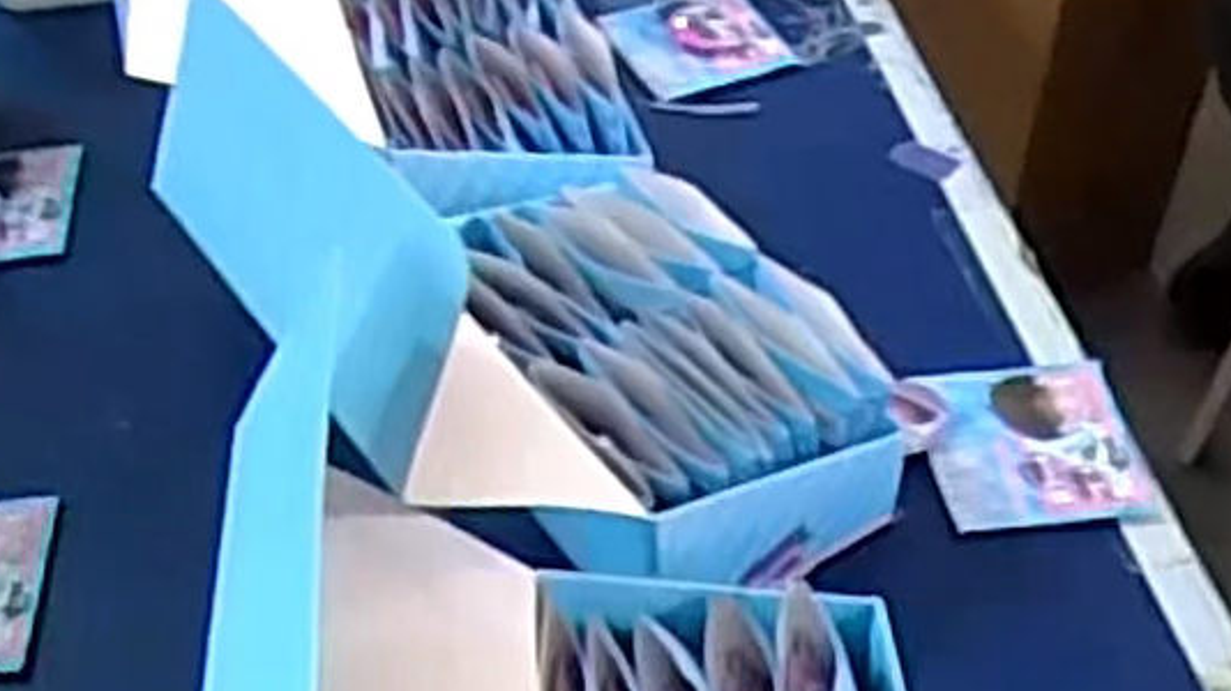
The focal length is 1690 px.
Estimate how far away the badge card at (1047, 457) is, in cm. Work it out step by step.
Opposite edges: (926, 459), (1131, 437)
True size ≈ 7.0 cm
Size in pixels = sqrt((1131 - 926)^2 + (459 - 437)^2) = 206 px
Depth = focal length * true size / size in pixels = 1690 * 7.0 / 206 = 57.4 cm
